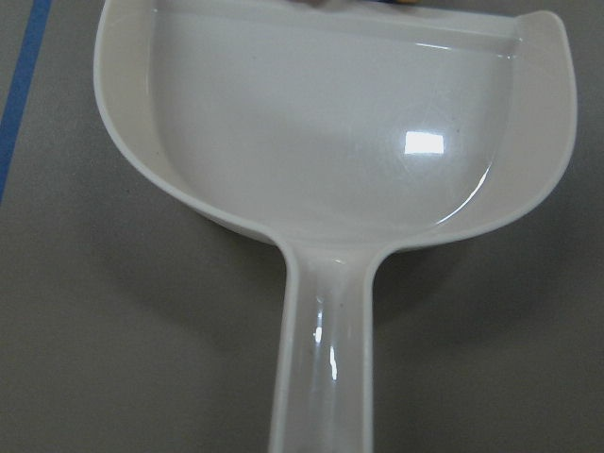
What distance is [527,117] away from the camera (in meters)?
0.24

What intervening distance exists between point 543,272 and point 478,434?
3.51 inches

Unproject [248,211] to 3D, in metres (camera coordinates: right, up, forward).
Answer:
(-0.028, 0.009, 0.226)

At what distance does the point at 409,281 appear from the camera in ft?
0.74

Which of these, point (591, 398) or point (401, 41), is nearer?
point (591, 398)

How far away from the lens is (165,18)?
24.9cm

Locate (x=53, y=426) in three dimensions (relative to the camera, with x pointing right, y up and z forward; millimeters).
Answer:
(-113, -89, 197)

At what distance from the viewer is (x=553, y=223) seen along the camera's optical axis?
237 millimetres

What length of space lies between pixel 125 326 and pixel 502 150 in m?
0.22

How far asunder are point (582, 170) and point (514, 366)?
11.7 cm

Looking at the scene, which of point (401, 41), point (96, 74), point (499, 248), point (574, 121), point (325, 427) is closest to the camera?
point (325, 427)

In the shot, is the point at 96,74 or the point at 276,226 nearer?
the point at 96,74

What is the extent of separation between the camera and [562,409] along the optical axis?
0.703 ft

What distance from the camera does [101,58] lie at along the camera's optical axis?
193 mm

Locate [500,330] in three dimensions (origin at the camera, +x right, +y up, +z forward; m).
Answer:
(0.100, -0.051, 0.221)

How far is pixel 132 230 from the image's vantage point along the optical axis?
0.22m

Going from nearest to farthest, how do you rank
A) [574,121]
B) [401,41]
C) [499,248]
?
[574,121] < [499,248] < [401,41]

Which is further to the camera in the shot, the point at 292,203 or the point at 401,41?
the point at 401,41

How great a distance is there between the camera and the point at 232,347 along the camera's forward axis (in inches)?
8.30

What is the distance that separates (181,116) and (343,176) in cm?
9.3

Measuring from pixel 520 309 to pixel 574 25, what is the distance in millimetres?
181

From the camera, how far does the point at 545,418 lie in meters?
0.21

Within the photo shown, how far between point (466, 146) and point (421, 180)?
0.111 feet
